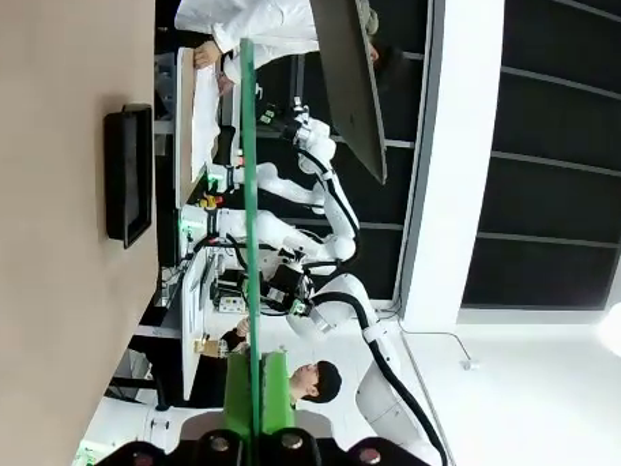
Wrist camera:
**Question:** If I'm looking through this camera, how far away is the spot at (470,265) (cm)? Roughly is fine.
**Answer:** 517 centimeters

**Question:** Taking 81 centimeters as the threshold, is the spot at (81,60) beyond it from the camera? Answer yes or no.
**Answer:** No

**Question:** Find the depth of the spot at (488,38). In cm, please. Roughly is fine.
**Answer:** 410 centimeters

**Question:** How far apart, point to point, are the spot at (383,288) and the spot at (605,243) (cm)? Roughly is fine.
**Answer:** 280 centimeters

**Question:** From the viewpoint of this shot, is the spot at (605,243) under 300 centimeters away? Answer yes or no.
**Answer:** No

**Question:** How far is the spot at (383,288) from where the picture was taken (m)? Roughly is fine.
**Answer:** 5.30 meters

